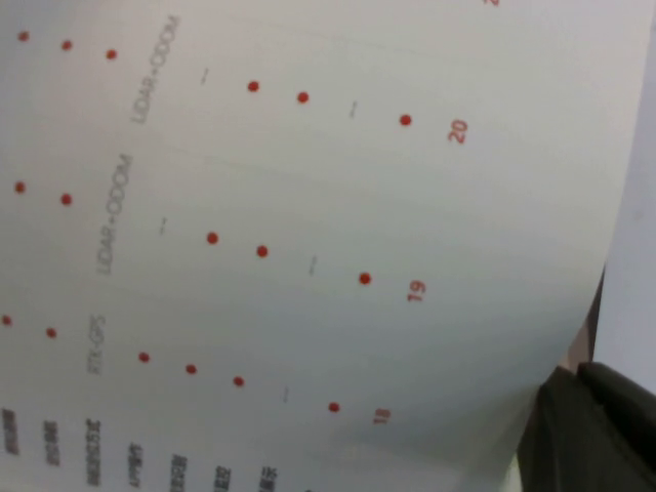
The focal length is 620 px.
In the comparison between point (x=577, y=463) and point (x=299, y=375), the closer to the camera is point (x=577, y=463).
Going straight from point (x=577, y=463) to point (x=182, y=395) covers six centimetres.
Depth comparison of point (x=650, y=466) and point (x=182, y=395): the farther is point (x=182, y=395).
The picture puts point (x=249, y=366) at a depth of nine centimetres.
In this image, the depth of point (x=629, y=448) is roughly seven centimetres.
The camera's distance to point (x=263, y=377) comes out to nine centimetres.
